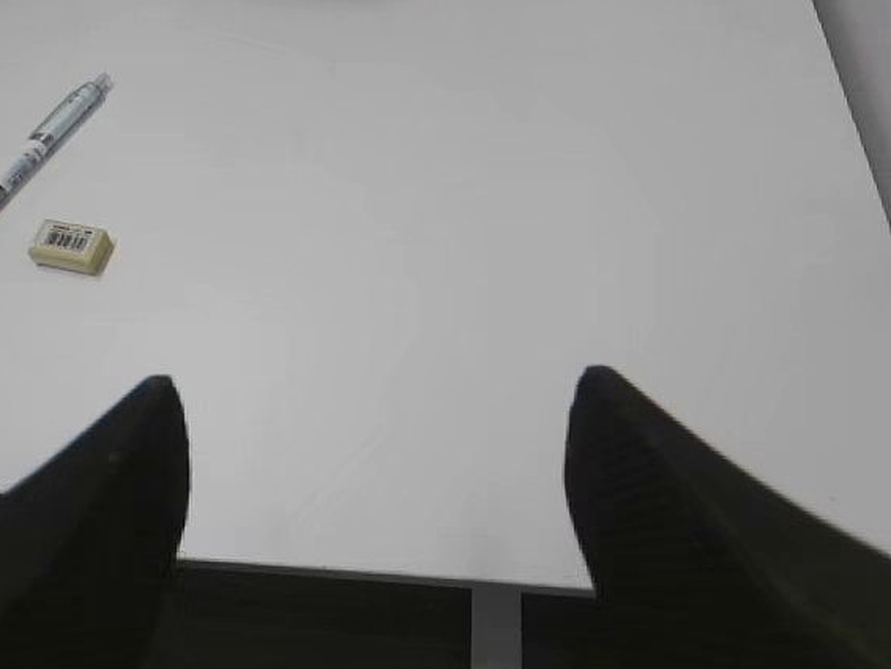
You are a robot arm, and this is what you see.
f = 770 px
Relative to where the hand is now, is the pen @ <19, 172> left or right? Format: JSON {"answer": "left"}
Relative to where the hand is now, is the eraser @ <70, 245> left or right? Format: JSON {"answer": "left"}
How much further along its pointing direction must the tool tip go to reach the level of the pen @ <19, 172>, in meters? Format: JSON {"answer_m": 0.301}
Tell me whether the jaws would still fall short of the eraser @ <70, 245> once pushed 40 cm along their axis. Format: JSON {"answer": false}
